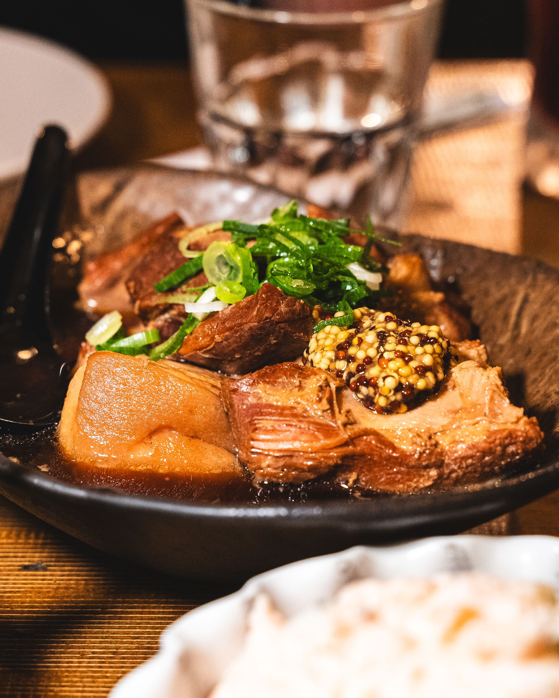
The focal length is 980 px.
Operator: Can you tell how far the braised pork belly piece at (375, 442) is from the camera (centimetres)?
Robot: approximately 25.1 centimetres
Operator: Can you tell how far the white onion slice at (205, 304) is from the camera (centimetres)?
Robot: approximately 28.4 centimetres
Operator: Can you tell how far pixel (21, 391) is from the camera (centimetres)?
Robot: approximately 28.6 centimetres
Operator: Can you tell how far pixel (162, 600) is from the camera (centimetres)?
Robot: approximately 25.9 centimetres
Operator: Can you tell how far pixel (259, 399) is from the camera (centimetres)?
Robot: approximately 25.6 centimetres
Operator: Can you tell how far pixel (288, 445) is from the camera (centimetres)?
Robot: approximately 25.2 centimetres
